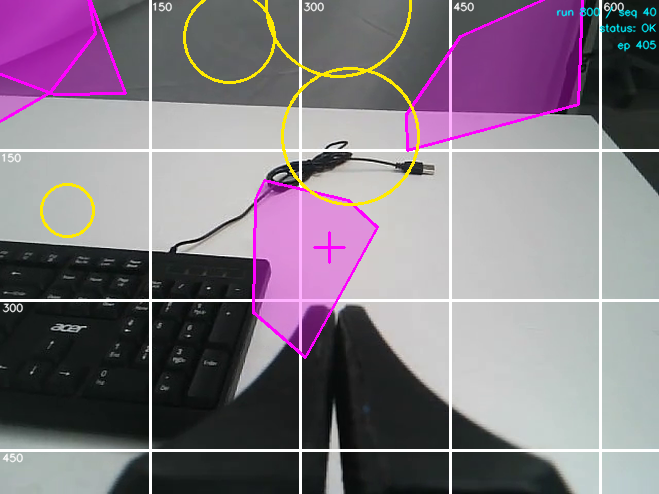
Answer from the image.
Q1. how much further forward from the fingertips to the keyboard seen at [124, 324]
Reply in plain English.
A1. Approximately 175 millimeters.

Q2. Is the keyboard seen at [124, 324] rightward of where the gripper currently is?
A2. No

